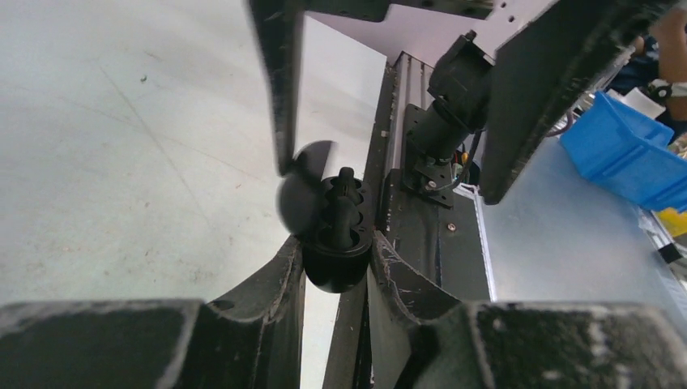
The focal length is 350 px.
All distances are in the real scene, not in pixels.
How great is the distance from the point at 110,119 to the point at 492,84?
31.1 cm

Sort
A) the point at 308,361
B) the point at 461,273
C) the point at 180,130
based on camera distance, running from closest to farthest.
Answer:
the point at 308,361
the point at 180,130
the point at 461,273

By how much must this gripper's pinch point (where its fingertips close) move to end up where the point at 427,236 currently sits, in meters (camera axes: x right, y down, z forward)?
(0.089, 0.026, 0.222)

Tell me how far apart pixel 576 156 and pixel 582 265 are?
315 millimetres

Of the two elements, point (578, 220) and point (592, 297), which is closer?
point (592, 297)

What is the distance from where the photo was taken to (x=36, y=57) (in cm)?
31.6

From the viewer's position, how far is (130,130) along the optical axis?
306 mm

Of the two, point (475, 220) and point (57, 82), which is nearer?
point (57, 82)

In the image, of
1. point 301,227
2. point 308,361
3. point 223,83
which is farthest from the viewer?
point 223,83

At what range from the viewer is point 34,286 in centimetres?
20.4

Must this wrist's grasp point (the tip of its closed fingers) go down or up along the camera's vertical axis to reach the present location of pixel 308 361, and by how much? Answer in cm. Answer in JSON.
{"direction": "down", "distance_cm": 9.8}

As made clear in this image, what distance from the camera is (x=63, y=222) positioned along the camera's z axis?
0.234m

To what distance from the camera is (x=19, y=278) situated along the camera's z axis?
20.3 centimetres

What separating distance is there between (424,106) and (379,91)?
81 millimetres

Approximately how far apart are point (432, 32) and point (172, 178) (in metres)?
0.575

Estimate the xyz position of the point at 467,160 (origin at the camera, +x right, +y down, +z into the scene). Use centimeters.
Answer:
(16.7, -4.7, 47.7)

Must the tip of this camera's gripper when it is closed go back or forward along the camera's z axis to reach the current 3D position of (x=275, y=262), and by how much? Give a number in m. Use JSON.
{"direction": "back", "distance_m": 0.043}

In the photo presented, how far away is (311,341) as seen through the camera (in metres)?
0.251

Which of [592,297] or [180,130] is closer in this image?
[180,130]

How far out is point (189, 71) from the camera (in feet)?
1.285

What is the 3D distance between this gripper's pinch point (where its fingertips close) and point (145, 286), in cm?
15.9

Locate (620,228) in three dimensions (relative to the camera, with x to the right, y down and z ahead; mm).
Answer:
(465, 55, 583)

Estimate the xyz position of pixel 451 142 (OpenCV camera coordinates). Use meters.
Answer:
(0.132, -0.066, 0.434)

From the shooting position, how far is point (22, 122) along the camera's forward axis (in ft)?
0.879

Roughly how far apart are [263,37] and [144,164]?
0.228 meters

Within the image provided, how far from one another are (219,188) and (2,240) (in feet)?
0.462

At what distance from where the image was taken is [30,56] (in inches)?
12.34
